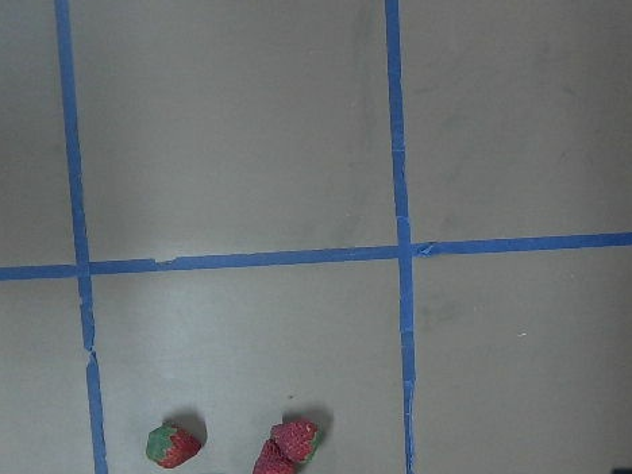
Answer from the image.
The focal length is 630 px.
Prompt: Could a parallel gripper set to 8 centimeters close around the strawberry at x=172, y=444?
Response: Yes.

Prompt: Could you estimate how far the strawberry at x=172, y=444 is from the camera?
Response: 46.2 centimeters.

